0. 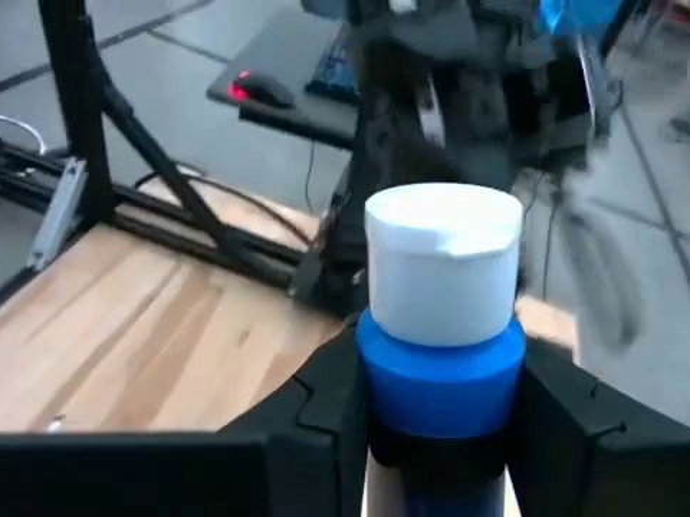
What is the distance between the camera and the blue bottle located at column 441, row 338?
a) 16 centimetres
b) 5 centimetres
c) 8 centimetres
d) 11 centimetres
c
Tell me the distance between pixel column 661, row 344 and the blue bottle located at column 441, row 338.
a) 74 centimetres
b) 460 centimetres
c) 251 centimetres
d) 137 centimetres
c
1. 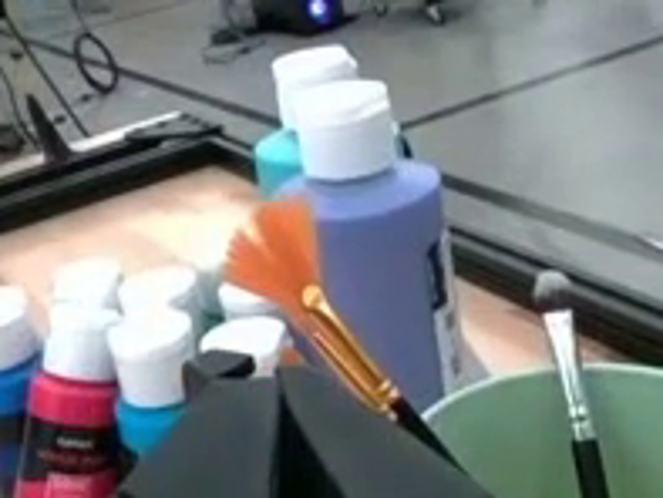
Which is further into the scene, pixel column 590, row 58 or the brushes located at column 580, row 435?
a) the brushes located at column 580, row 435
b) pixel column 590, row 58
b
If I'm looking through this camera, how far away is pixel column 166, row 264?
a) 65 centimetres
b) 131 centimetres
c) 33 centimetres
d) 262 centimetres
a
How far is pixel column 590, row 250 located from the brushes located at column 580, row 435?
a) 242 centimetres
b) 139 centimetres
a
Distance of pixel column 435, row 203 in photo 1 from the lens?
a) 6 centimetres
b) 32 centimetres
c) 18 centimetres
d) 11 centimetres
b
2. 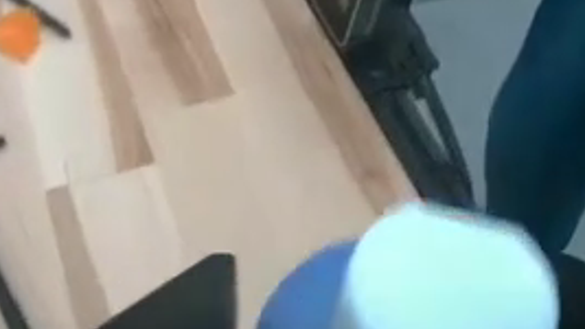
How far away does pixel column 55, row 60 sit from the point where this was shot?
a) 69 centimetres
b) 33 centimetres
b
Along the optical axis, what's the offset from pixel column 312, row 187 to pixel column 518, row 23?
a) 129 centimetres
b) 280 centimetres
a
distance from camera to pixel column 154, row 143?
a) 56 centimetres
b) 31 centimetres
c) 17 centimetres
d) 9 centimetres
b
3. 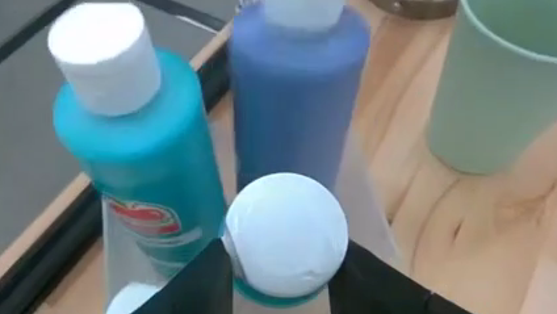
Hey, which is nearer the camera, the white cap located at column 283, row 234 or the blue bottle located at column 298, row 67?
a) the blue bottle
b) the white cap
b
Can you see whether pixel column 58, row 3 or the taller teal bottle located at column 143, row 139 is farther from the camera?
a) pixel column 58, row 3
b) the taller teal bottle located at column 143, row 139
a
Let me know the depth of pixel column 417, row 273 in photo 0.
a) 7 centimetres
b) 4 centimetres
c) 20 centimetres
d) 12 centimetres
a
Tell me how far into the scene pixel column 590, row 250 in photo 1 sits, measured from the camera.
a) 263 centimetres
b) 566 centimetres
a
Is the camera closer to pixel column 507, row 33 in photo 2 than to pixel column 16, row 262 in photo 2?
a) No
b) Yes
a
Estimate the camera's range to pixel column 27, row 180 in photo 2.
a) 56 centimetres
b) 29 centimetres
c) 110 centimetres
b
